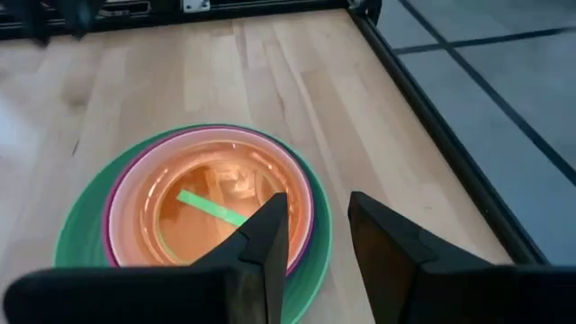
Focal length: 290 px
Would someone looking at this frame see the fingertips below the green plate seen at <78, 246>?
No.
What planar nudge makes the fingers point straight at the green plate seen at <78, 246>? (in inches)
The move is 8.0 inches to the left and 4.3 inches down.
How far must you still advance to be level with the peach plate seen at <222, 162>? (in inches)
That'd be 7.9 inches.
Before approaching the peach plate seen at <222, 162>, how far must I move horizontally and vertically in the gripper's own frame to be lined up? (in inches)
To center the peach plate seen at <222, 162> on the tool axis, the gripper moves 3.2 inches to the left and 2.2 inches down.
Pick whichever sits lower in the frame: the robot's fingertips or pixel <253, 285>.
Pixel <253, 285> is lower in the frame.
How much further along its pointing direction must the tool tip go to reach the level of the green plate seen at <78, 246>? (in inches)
4.9 inches from the fingertips.
